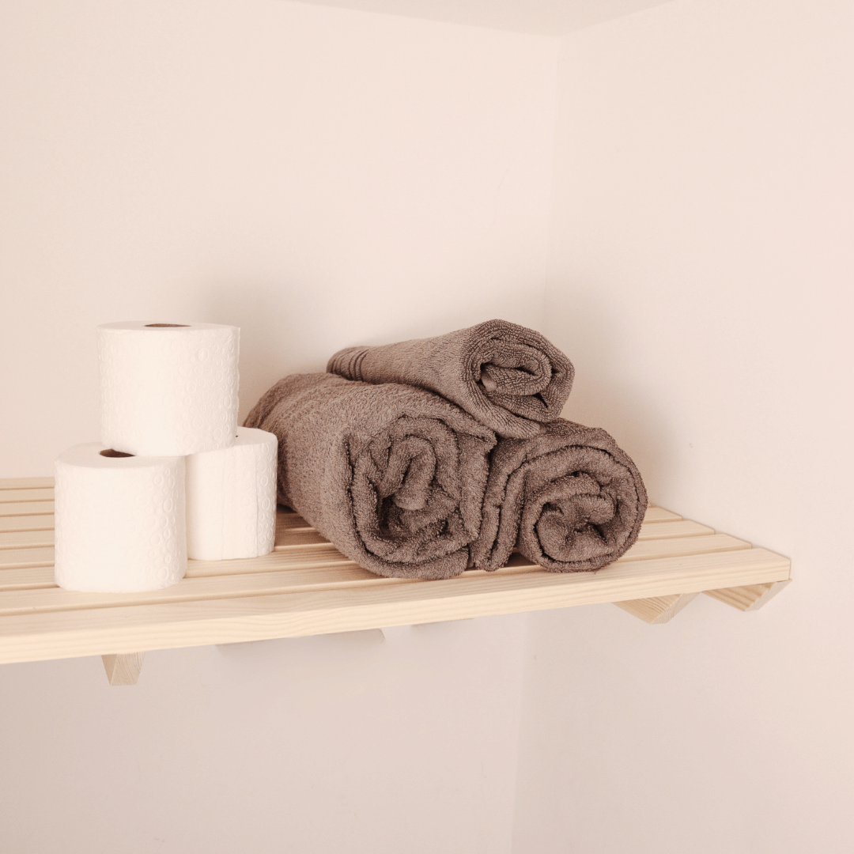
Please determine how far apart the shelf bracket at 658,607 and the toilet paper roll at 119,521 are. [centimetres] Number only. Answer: 46.3
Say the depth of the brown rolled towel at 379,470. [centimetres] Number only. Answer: 98.4
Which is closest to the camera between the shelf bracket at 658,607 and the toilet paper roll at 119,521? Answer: toilet paper roll
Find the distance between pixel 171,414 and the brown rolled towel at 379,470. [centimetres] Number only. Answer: 16.1
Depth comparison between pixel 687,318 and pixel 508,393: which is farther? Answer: pixel 687,318
